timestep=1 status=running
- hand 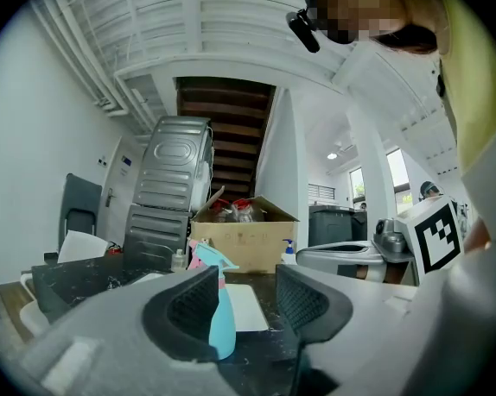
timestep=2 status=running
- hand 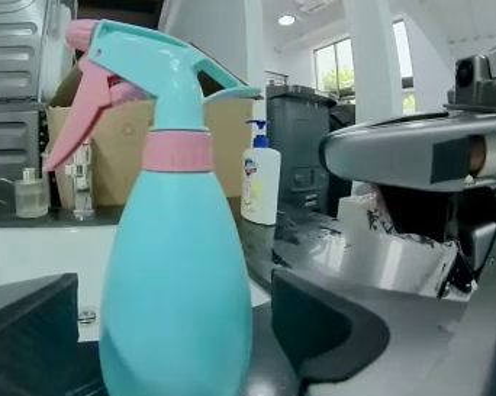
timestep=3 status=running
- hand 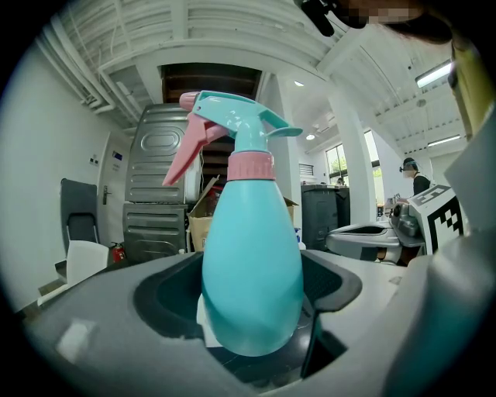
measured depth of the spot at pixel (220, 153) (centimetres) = 205.2
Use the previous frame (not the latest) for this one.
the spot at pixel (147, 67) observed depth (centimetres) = 7.3
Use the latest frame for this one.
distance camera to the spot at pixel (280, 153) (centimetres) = 104.9
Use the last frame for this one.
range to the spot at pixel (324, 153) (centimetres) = 740.3
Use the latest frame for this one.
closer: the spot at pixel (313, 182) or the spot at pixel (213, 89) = spot at pixel (213, 89)
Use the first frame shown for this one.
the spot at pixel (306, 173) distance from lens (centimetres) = 102.2
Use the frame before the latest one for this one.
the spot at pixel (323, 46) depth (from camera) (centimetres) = 704.5
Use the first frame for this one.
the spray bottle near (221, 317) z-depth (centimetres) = 15.4
